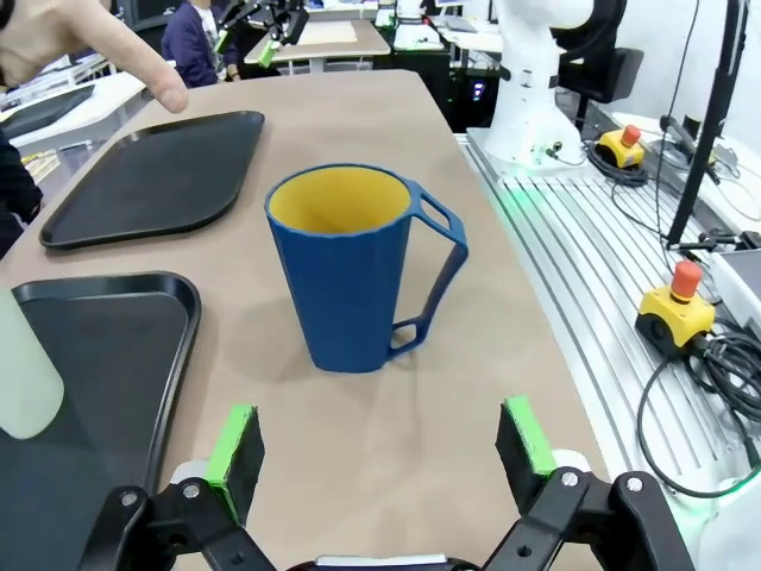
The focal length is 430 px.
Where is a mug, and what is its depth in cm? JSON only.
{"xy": [351, 287], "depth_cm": 22.2}
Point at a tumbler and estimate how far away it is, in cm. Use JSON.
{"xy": [24, 381], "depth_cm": 21.1}
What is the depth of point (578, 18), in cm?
54.3
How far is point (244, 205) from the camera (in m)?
0.44
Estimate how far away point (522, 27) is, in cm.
65.1
